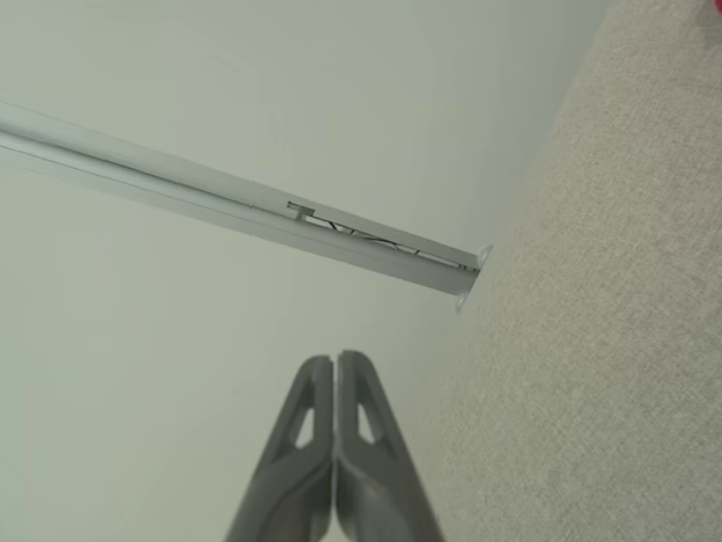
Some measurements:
what is distance between the point at (318,294) and the point at (303,339)
a) 13.9 centimeters
b) 7.5 centimeters

b

what is distance between the point at (431,225) and the point at (153,43)
a) 40.1 centimeters
b) 20.0 centimeters

a

what is distance between the point at (141,380) and the point at (117,255)
a) 43.6 centimeters
b) 20.3 centimeters

b

Camera-to-point at (318,294) range?
a) 124.2 centimeters
b) 51.7 centimeters
c) 80.1 centimeters

c

